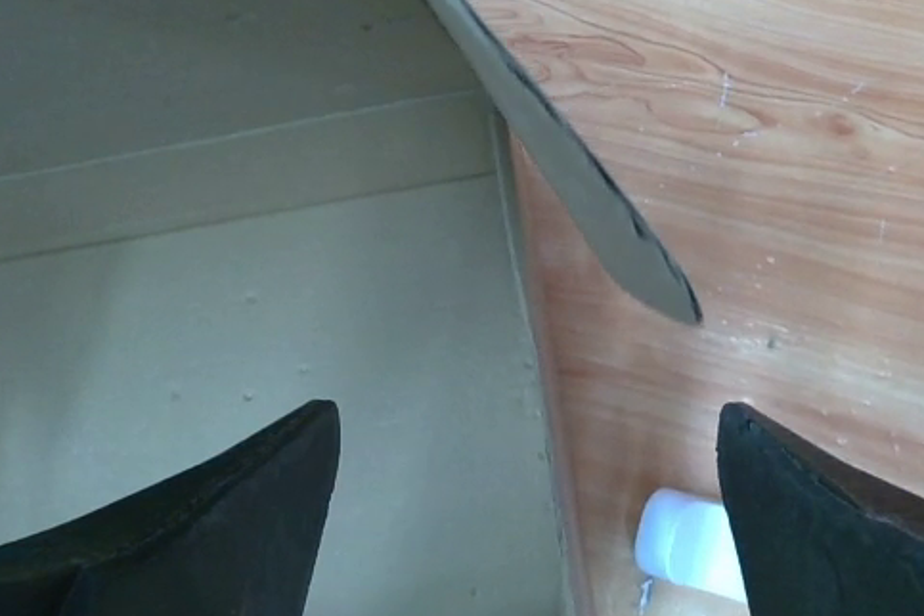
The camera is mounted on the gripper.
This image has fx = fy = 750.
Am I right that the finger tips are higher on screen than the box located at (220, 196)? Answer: No.
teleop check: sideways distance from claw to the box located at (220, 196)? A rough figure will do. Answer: The side offset from the fingertips to the box located at (220, 196) works out to 12 cm to the left.
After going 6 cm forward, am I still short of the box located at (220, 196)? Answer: yes
